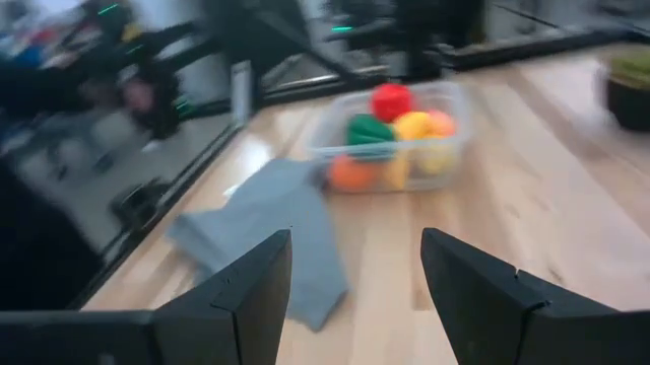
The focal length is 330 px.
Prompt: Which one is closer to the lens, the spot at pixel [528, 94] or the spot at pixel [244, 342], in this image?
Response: Should be the spot at pixel [244, 342].

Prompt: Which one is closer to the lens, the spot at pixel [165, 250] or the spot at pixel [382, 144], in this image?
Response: Should be the spot at pixel [382, 144].

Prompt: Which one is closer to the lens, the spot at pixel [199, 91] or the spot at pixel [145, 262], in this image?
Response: Should be the spot at pixel [145, 262].

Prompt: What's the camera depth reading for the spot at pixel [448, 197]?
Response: 0.339 m or so.

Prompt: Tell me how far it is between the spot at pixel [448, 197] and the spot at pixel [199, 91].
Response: I'd say 0.742 m.

